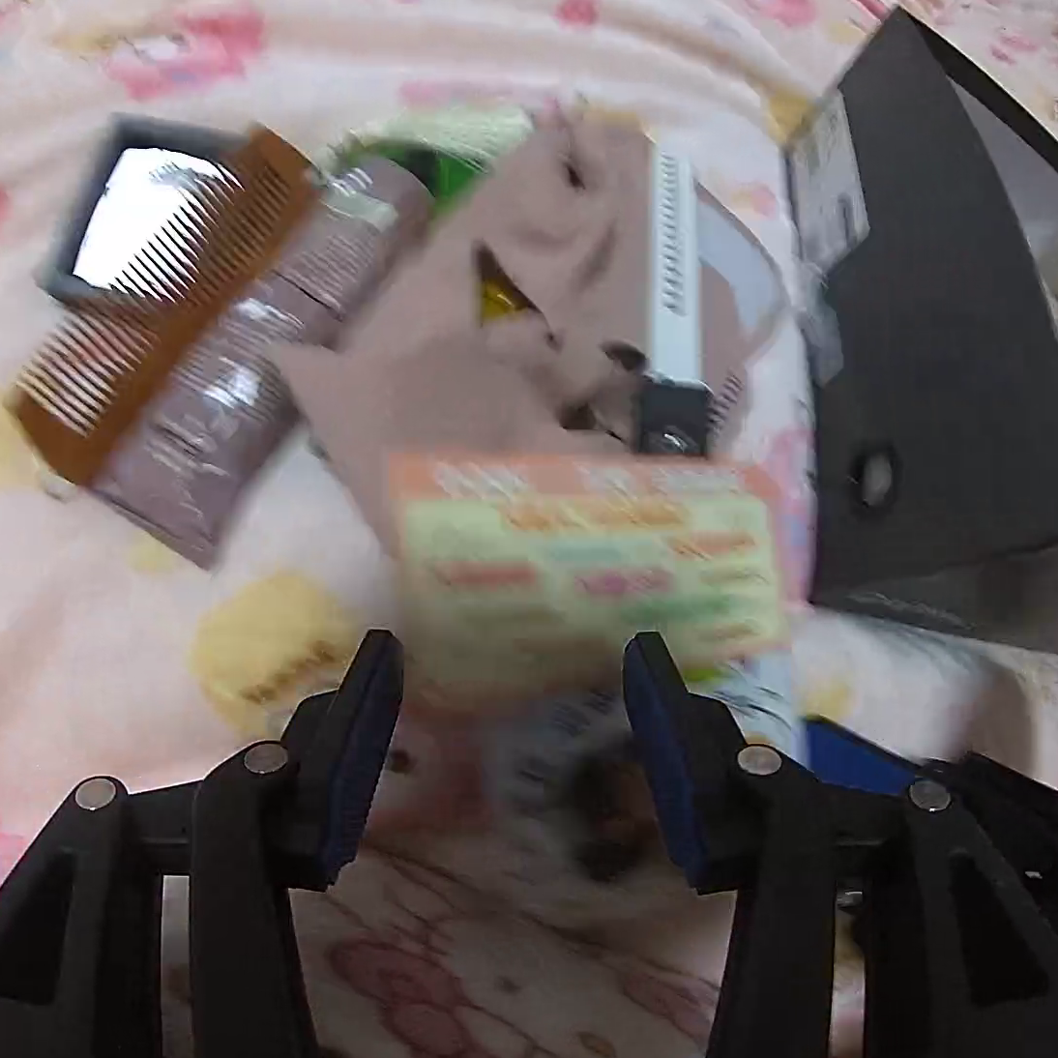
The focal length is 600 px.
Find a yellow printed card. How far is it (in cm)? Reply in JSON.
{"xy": [537, 565], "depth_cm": 12.4}
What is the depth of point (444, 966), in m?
0.115
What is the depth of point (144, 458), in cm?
12.0
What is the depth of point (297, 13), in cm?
16.6
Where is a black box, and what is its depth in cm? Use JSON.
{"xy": [955, 233], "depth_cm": 11.3}
